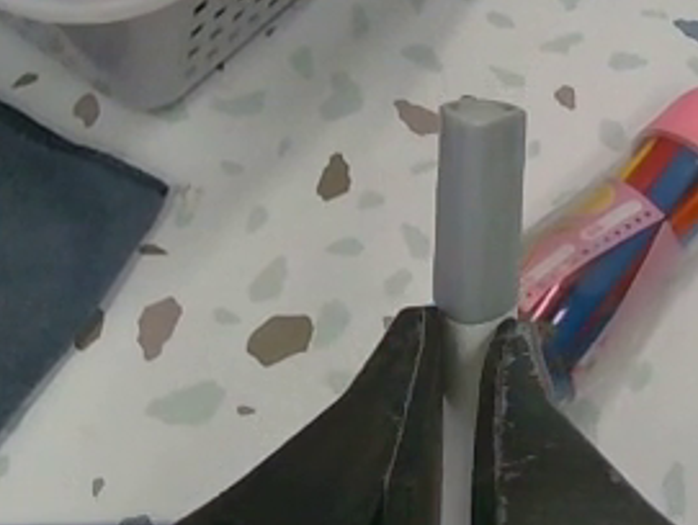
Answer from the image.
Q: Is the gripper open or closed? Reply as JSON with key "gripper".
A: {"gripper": "closed"}
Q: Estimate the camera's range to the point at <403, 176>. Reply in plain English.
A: Looking through the camera, the point at <403, 176> is about 35.4 centimetres away.
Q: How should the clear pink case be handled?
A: Gently, without squashing it
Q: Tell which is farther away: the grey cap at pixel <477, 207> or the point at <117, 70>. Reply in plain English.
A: Of the grey cap at pixel <477, 207> and the point at <117, 70>, the one sitting further away is the point at <117, 70>.
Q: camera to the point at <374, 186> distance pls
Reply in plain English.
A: The point at <374, 186> is at a depth of 35.2 centimetres.
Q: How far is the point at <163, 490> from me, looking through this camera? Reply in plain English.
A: The camera depth at the point at <163, 490> is 30.5 centimetres.
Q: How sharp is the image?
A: Slightly soft and low-resolution
